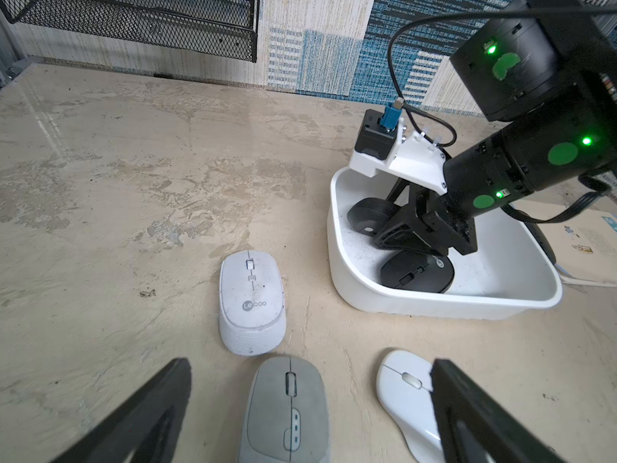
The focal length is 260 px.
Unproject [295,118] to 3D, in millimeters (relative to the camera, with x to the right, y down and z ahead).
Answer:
(-24, -197, 477)

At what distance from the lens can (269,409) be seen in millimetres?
179

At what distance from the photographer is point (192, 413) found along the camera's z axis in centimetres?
19.5

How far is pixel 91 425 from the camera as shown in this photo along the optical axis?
0.594 feet

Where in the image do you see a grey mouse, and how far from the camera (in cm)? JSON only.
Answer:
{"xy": [288, 412], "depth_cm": 18.0}

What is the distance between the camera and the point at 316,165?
15.82 inches

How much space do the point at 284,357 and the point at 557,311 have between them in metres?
0.342

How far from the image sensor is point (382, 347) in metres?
0.249

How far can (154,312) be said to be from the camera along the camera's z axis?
23.2cm

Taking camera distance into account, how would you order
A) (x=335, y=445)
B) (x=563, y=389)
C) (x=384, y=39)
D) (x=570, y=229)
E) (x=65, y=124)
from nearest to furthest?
(x=335, y=445), (x=563, y=389), (x=65, y=124), (x=570, y=229), (x=384, y=39)

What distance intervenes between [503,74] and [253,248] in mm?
255

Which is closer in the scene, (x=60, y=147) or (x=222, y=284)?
(x=222, y=284)

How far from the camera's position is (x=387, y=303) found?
23.2 cm

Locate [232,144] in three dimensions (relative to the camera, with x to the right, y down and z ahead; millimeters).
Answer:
(-116, -125, 395)

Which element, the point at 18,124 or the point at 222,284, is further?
the point at 18,124

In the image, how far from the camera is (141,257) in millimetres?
260

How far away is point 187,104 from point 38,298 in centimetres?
33.4

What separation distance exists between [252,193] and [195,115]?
19.0 cm
